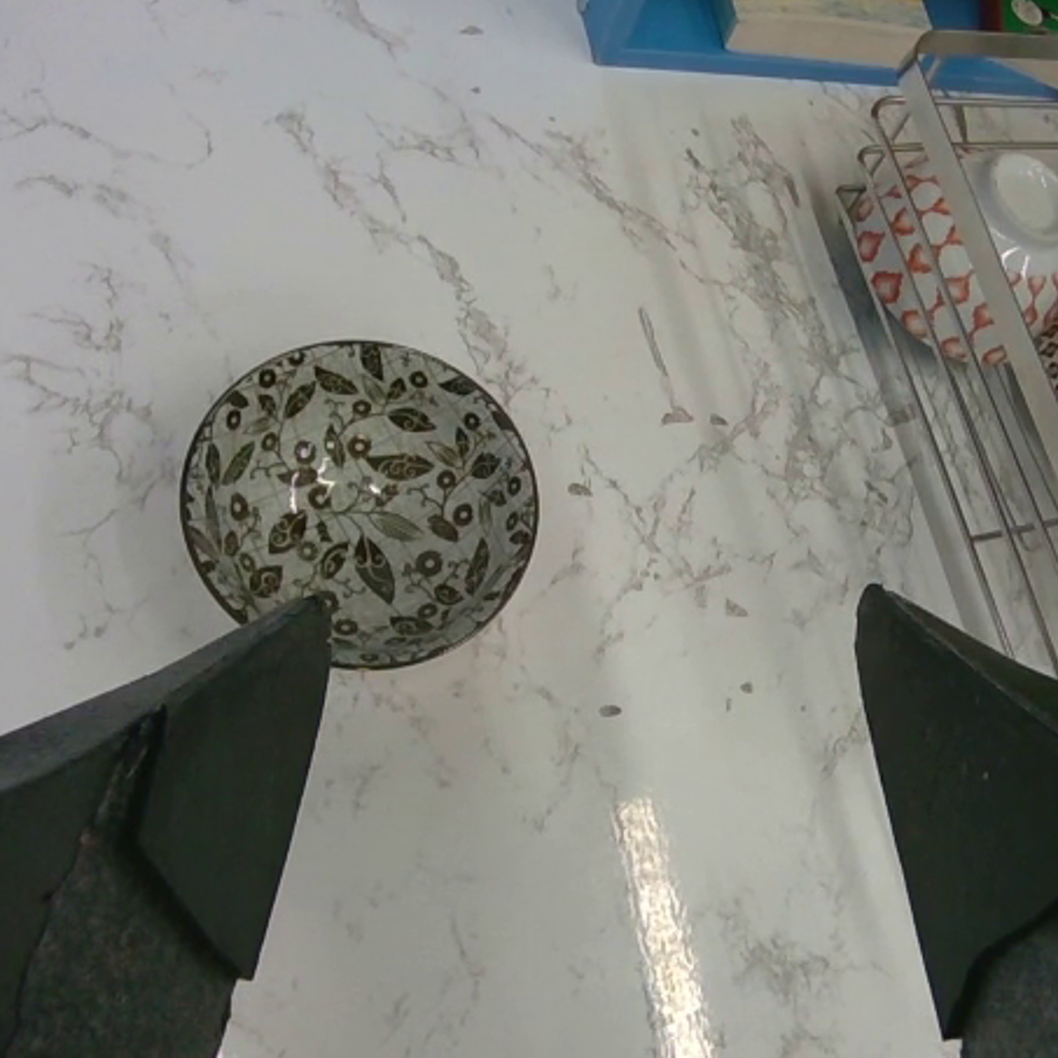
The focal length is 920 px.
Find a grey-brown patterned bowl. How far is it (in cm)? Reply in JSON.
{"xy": [360, 479], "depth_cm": 35.6}
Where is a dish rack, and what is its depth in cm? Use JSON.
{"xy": [1049, 550], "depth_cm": 46.4}
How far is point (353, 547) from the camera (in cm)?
34.9
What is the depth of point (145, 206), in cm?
37.8
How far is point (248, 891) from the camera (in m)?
0.116
